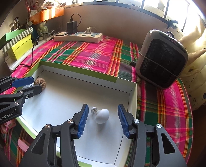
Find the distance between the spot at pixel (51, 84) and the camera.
About 15.4 cm from the camera.
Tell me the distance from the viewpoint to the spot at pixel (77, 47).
I'd say 26.1 cm.
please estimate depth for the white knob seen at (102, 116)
Close to 10.7 cm.
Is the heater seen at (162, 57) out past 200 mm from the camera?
No
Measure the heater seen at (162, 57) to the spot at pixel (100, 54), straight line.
About 17.9 cm, straight-line.
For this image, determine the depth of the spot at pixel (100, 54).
About 23.8 cm.
